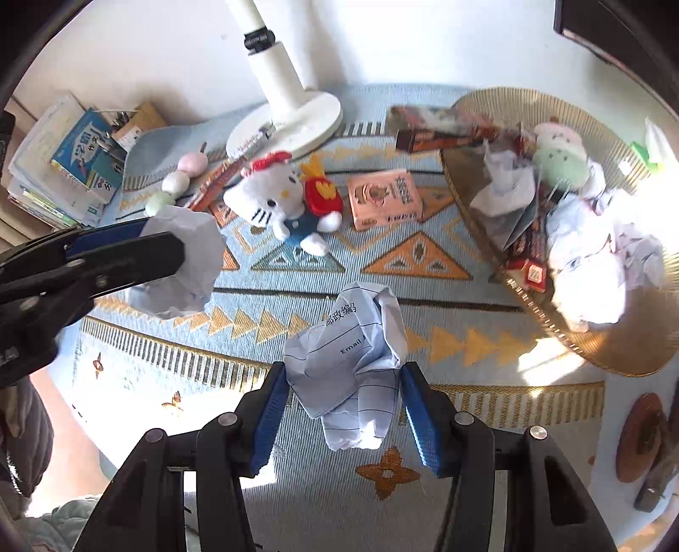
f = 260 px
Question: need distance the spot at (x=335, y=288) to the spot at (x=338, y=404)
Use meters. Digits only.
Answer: 0.109

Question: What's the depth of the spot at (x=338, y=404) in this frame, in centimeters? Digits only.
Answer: 10.6

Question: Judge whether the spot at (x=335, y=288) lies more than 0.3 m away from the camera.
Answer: No.

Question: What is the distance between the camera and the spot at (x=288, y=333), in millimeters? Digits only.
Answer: 198

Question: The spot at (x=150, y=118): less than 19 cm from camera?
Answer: No.

